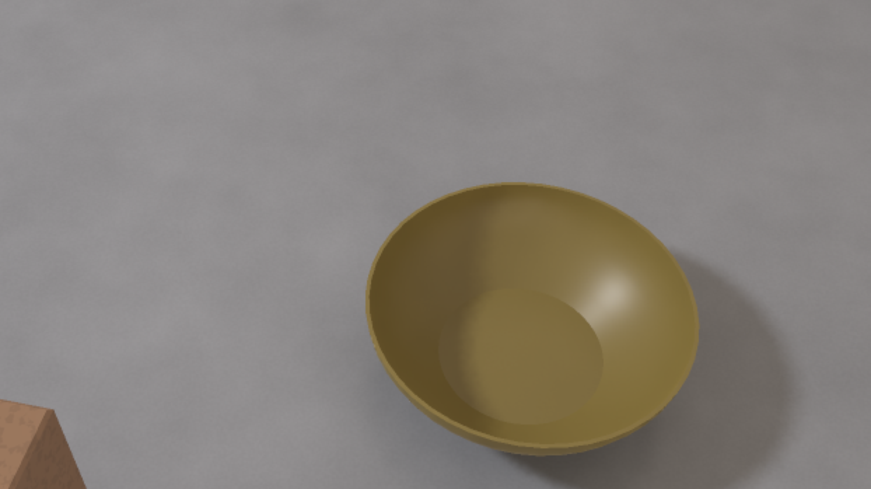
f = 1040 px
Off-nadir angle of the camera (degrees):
41 degrees
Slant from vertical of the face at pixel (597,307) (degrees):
55 degrees
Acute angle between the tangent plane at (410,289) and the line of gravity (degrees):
46 degrees
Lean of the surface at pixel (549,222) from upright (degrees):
36 degrees
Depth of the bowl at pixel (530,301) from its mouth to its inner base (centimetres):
2.3 centimetres
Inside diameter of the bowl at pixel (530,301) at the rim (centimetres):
8.2 centimetres
